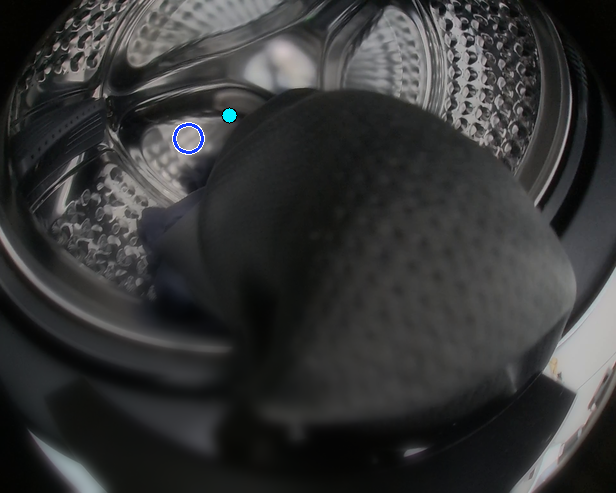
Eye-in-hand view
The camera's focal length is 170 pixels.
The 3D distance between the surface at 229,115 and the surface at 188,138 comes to 6.7 cm.
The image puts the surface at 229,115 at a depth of 15.9 cm.
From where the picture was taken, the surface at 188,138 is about 16.9 cm away.
